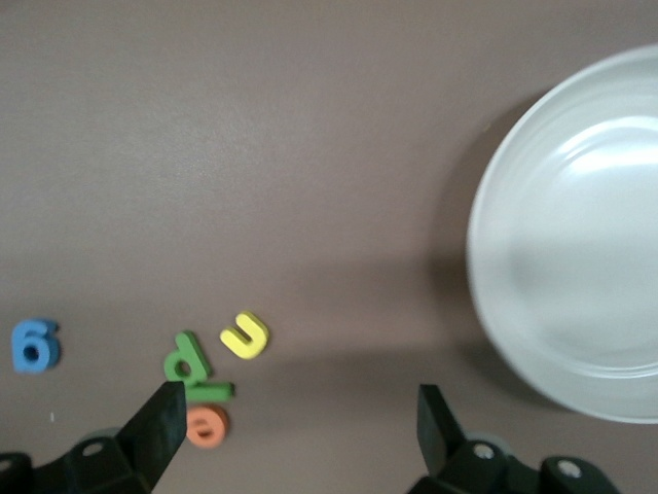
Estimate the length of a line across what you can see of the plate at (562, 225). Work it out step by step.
True size ≈ 17.2 cm
Opposite edges: (562, 83), (562, 402)
Apparent size = 402 - 83 = 319 px
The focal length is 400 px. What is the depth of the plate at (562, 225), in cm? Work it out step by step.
Depth = focal length × true size / apparent size = 400 × 17.2 / 319 = 21.6 cm
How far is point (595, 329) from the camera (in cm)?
23.4
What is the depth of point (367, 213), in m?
0.238
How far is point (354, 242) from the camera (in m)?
0.240
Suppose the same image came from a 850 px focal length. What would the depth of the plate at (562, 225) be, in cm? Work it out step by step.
Depth = focal length × true size / apparent size = 850 × 17.2 / 319 = 45.8 cm
